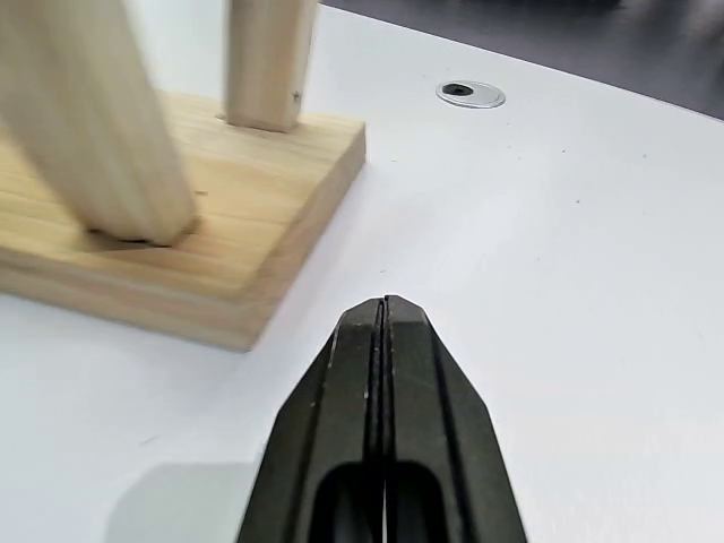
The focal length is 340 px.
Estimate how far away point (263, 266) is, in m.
0.12
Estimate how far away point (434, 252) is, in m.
0.17
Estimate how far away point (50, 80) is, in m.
0.08
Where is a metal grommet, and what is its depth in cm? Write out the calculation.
Position in the image: (458, 93)
Edge pixels: (436, 90), (505, 98)
Size in the image = sqrt((505 - 436)^2 + (98 - 90)^2) = 69 px
Physical size ≈ 6.1 cm
Depth = focal length * physical size / size in the image = 340 * 6.1 / 69 = 30.1 cm
